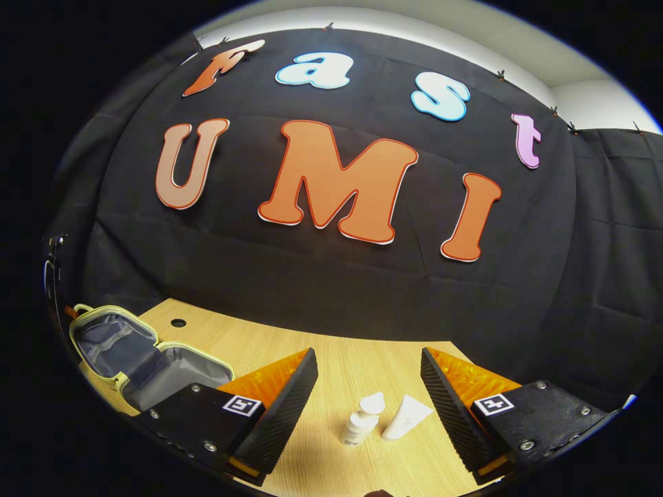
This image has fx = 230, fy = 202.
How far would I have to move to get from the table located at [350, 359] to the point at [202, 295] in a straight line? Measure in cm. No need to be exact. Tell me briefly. Best guess: 54 centimetres.
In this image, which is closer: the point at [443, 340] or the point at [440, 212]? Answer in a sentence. The point at [440, 212] is the nearer one.
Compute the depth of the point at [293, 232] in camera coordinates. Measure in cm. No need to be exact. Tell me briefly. Approximately 58 centimetres.
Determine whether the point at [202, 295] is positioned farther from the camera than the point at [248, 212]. Yes.
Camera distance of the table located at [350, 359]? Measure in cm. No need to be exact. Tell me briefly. About 57 centimetres from the camera.
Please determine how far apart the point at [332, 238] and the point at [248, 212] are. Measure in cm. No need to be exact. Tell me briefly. Roughly 24 centimetres in a straight line.
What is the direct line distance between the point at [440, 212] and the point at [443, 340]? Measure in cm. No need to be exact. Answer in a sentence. The distance is about 54 centimetres.
